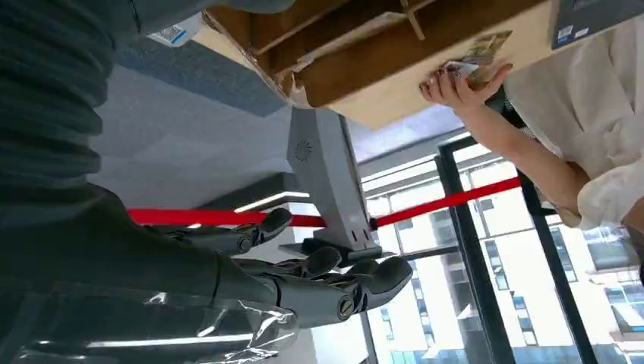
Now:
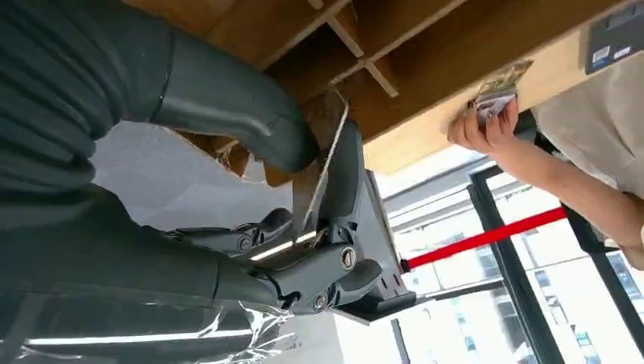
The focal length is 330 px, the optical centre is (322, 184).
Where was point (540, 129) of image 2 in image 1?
[508, 99]
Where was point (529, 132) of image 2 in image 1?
[497, 102]
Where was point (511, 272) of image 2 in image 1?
[466, 239]
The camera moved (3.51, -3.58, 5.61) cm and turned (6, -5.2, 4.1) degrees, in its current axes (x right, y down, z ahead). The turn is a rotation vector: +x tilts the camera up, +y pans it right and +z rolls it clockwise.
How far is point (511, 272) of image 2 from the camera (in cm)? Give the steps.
Match in image 1: (466, 239)
Lens distortion: small
With the camera's turn undone = (466, 239) rotated by (-6, 5.2, -4.1) degrees = (512, 266)
Shift in y = 266 - 272 = -6 px, too small to triangulate
Depth by eye ~ 275.4 cm
